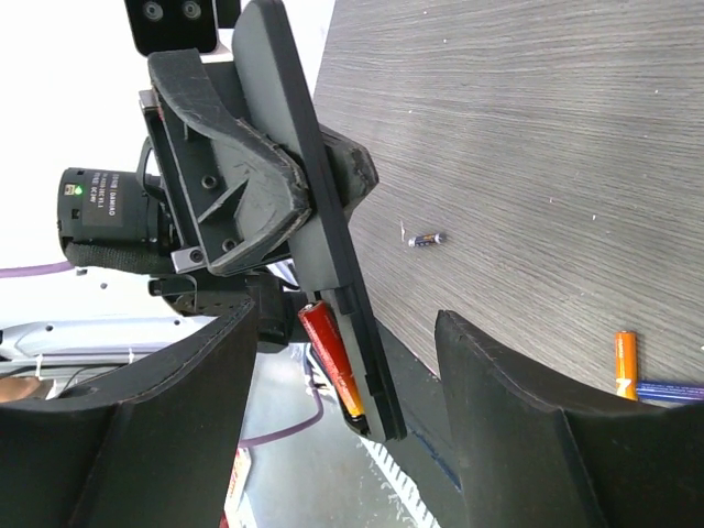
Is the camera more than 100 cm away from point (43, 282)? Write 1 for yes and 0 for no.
0

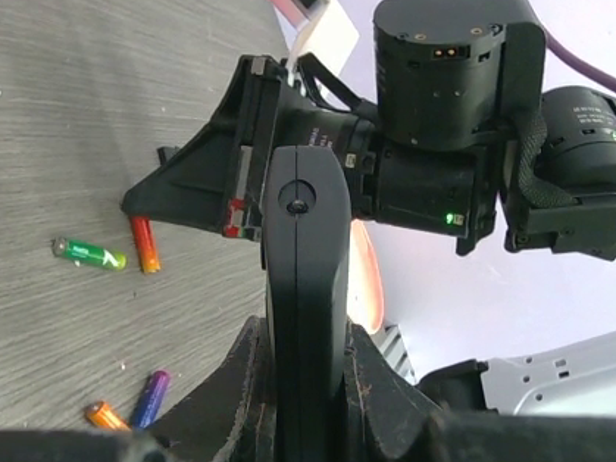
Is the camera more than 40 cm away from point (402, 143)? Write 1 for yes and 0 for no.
0

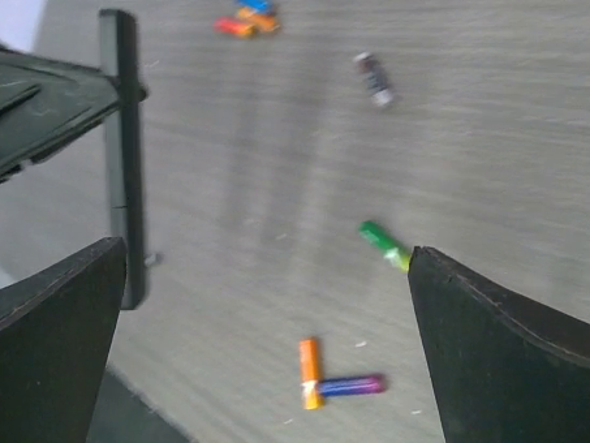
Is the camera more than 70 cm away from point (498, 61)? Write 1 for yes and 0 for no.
0

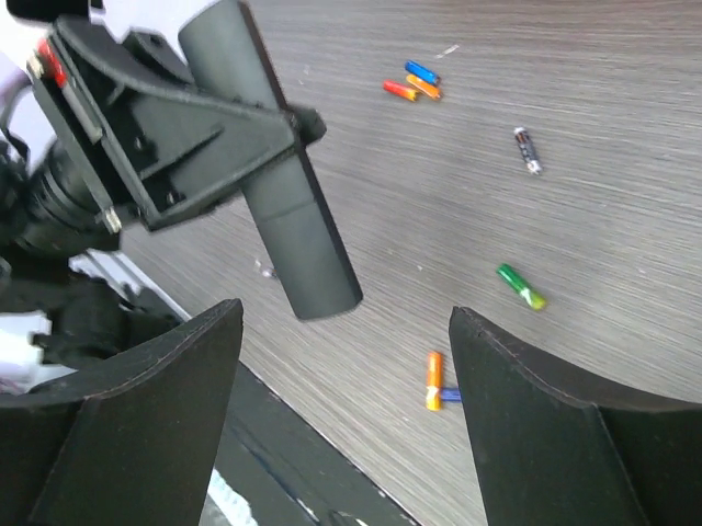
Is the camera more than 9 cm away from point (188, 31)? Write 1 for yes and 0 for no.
1

